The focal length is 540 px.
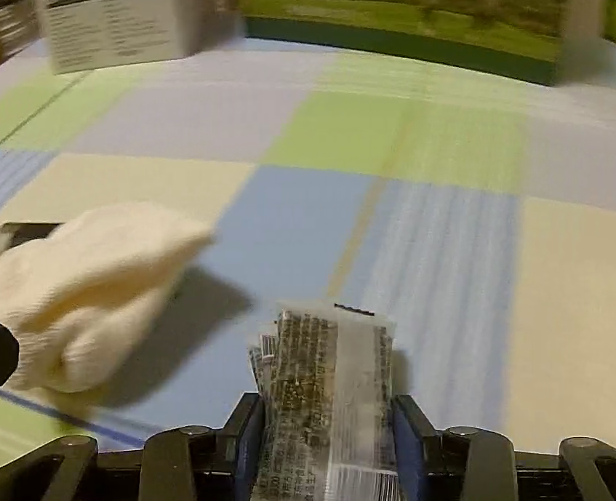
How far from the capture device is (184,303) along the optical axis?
0.234m

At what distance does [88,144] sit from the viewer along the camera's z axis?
0.348 meters

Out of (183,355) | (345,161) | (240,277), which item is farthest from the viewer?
(345,161)

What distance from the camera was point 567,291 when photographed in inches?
8.76

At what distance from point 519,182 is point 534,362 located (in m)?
0.124

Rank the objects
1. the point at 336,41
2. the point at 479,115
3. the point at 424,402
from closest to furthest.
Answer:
the point at 424,402, the point at 479,115, the point at 336,41

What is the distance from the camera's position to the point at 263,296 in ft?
0.766

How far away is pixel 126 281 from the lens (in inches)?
7.36

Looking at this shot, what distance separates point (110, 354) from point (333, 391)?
3.44 inches

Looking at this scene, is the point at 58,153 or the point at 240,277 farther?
the point at 58,153

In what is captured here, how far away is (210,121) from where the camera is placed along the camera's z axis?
35.4 cm

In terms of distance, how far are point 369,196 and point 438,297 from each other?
2.99 inches

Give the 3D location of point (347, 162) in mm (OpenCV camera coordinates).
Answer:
(22, -50, 307)

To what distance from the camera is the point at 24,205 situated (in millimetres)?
301

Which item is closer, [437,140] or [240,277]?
[240,277]

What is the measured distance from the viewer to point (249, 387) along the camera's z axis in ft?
0.652

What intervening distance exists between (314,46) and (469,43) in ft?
0.433

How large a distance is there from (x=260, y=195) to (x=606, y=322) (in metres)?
0.183

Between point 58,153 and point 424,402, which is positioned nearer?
point 424,402

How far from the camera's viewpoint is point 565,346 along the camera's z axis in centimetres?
20.0

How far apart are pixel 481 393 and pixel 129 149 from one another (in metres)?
0.261

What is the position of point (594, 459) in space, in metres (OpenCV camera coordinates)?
(0.047, 0.034, 0.076)

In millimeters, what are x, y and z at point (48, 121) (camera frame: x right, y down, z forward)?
(-203, -103, 384)
